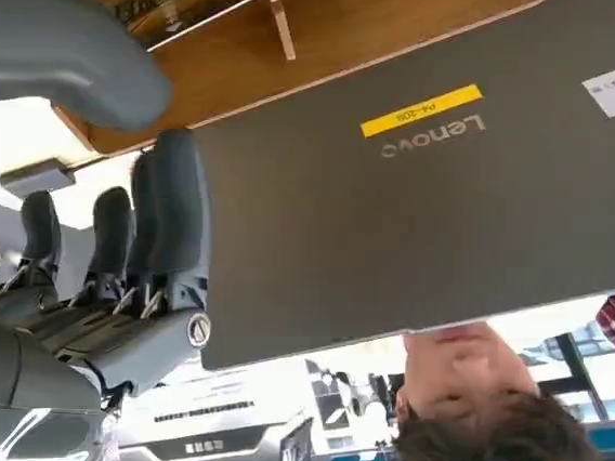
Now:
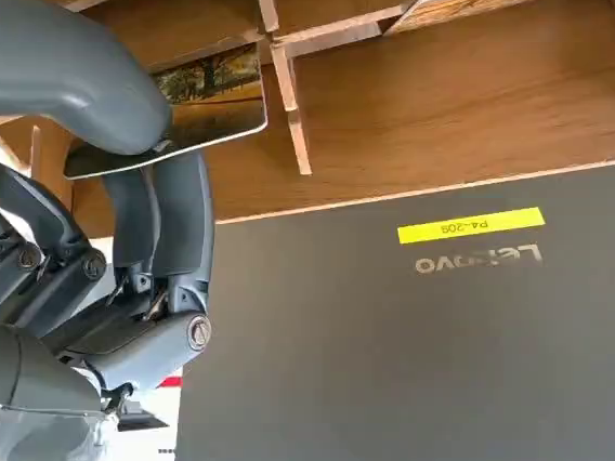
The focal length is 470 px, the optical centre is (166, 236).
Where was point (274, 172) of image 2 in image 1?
[263, 66]
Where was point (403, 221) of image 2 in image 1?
[364, 118]
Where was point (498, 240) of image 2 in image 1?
[446, 117]
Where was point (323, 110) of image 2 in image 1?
[295, 7]
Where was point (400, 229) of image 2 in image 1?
[363, 125]
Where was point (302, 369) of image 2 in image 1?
[299, 258]
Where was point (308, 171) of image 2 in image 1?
[292, 56]
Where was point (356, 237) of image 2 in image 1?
[326, 139]
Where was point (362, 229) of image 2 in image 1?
[330, 132]
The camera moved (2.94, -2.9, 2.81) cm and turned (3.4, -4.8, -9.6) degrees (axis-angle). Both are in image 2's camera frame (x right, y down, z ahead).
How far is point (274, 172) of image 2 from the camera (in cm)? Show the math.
Match in image 1: (263, 66)
Lens distortion: small
Corrected for the turn = (263, 66) rotated by (-3.4, 4.8, 9.6) degrees = (328, 115)
Shift in y = 115 - 172 = -57 px
Pixels from centre = 115 - 236 = -121 px
Depth = (focal length * move down - pixels from centre * move ahead) / shift = (470 * (-2.9) - (-121) * 2.81) / (-57) = (-1363 - (-340.01)) / (-57) = -1022.99 / (-57) = 17.9 cm
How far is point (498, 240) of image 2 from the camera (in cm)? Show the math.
Match in image 1: (446, 117)
Lens distortion: small
Corrected for the turn = (446, 117) rotated by (-3.4, 4.8, 9.6) degrees = (514, 194)
Shift in y = 194 - 240 = -46 px
Pixels from centre = 194 - 236 = -42 px
Depth = (focal length * move down - pixels from centre * move ahead) / shift = (470 * (-2.9) - (-42) * 2.81) / (-46) = (-1363 - (-118.02)) / (-46) = -1244.98 / (-46) = 27.1 cm
